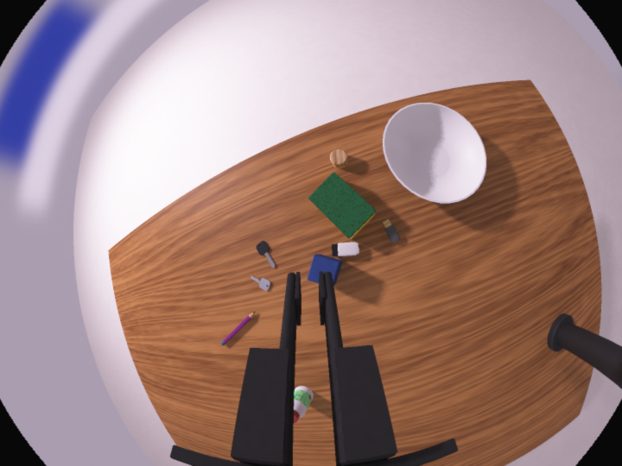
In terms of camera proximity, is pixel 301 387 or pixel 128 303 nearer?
pixel 301 387

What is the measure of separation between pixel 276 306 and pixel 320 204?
0.218m

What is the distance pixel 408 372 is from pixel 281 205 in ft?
1.368

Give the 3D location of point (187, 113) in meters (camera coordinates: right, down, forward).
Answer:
(-1.048, -1.018, 1.469)

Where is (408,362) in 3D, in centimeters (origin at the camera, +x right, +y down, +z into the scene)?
(18.4, 24.7, 33.7)

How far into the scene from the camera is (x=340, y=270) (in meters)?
0.388

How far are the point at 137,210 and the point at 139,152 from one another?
2.149 feet

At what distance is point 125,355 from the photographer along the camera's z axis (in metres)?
1.584

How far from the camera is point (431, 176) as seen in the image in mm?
350

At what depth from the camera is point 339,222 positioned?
1.176 ft

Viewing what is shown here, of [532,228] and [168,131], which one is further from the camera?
[168,131]

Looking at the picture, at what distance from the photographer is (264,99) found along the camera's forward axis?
1.252 m

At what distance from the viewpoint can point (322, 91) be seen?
1.143 metres

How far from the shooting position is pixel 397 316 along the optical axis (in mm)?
353

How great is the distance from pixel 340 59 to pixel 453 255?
1432 millimetres

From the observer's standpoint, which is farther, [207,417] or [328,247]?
[207,417]

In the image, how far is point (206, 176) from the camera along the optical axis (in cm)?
132.4

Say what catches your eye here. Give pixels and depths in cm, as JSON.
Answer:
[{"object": "USB stick", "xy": [391, 231], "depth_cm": 35.9}, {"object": "block", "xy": [325, 267], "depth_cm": 35.2}, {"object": "bowl", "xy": [434, 152], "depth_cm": 35.0}, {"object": "cylinder", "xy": [339, 158], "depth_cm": 38.1}, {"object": "key", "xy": [264, 251], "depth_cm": 42.7}, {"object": "plug", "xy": [345, 249], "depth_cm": 37.4}]
